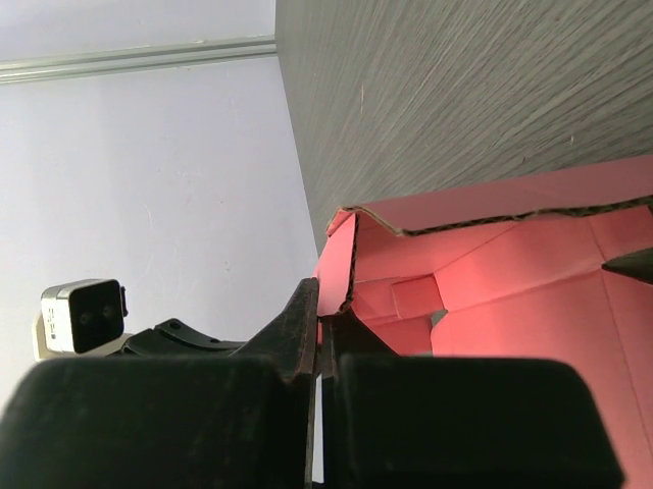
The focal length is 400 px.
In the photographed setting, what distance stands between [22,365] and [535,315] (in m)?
0.822

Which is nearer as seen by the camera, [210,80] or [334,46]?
[334,46]

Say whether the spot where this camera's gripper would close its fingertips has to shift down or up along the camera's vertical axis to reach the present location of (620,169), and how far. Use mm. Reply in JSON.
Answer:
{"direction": "up", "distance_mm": 37}

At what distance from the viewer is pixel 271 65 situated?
0.797 meters

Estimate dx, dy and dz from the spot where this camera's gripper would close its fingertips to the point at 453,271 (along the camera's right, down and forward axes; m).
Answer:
(0.066, -0.004, 0.051)

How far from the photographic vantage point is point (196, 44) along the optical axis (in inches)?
29.58

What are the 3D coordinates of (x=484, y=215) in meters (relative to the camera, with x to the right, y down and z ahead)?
(0.036, -0.007, 0.093)

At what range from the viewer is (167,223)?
0.736 m

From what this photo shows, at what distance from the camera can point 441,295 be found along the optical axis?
8.46 inches

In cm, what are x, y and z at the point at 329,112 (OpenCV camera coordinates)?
(0.1, -14.4, 43.7)

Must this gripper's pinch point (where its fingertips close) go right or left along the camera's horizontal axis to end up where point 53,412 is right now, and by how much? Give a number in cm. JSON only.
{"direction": "left", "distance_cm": 1.9}

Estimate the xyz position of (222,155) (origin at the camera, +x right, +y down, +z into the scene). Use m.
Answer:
(-0.201, -0.170, 0.762)

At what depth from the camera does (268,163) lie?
773mm

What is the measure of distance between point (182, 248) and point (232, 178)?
160 millimetres

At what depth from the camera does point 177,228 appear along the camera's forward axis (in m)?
0.738

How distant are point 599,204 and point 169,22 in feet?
2.572

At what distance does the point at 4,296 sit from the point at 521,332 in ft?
2.720

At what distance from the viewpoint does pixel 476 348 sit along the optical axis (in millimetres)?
189

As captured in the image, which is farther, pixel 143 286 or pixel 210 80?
pixel 210 80

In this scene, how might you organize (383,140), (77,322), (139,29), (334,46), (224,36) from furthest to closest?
1. (224,36)
2. (139,29)
3. (334,46)
4. (383,140)
5. (77,322)

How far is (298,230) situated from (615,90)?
2.220 feet

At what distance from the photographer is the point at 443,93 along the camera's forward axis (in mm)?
195

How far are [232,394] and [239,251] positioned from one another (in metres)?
0.735

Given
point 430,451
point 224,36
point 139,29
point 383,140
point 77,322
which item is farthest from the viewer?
point 224,36

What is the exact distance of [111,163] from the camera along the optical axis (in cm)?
73.0

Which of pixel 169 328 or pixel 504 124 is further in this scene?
pixel 169 328

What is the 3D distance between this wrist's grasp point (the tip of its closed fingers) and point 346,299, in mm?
51
